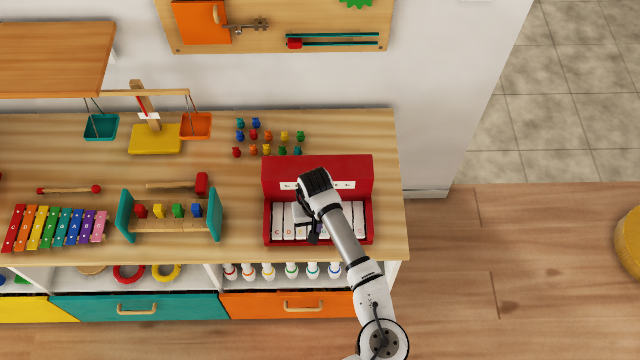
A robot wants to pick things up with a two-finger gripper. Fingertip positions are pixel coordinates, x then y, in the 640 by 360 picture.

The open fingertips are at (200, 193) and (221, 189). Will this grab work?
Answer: No

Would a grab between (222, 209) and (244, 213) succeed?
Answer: No

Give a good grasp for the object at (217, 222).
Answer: [[202, 208], [225, 211]]

